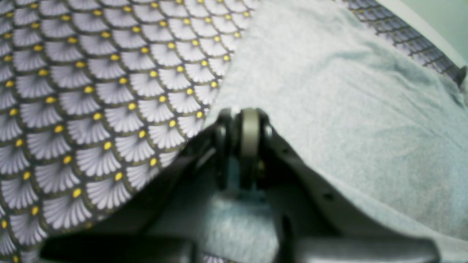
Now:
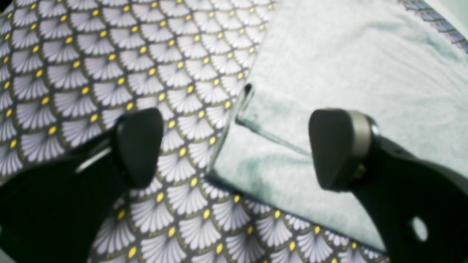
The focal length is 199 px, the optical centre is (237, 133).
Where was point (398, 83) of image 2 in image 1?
[360, 115]
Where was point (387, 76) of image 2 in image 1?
[350, 108]
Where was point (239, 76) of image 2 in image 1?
[199, 114]
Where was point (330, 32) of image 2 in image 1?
[296, 63]
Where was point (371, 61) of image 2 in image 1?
[336, 93]
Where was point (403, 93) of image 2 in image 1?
[364, 125]
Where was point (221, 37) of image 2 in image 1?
[181, 70]
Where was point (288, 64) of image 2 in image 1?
[251, 99]
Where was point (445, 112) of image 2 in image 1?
[402, 142]
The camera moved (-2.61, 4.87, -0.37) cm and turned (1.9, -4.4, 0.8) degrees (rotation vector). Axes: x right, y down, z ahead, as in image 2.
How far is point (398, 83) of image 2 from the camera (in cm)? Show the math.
Same point in image 1: (360, 115)
Lens distortion: small
Corrected for the turn = (360, 115) rotated by (-1.9, 4.4, -0.8) degrees = (382, 119)
Disparity in y = 119 − 83 = 36 px
Pixels from centre = 119 − 133 = -14 px
Depth = (focal length × move down − pixels from centre × move ahead) ÷ disparity = (199 × 4.87 − (-14) × (-0.37)) ÷ 36 = (969.13 − 5.18) ÷ 36 = 963.95 ÷ 36 = 26.8 cm
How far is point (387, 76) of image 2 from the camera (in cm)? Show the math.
Same point in image 1: (350, 108)
Lens distortion: small
Corrected for the turn = (350, 108) rotated by (-1.9, 4.4, -0.8) degrees = (370, 112)
Disparity in y = 112 − 76 = 36 px
Pixels from centre = 112 − 133 = -21 px
Depth = (focal length × move down − pixels from centre × move ahead) ÷ disparity = (199 × 4.87 − (-21) × (-0.37)) ÷ 36 = (969.13 − 7.77) ÷ 36 = 961.36 ÷ 36 = 26.7 cm
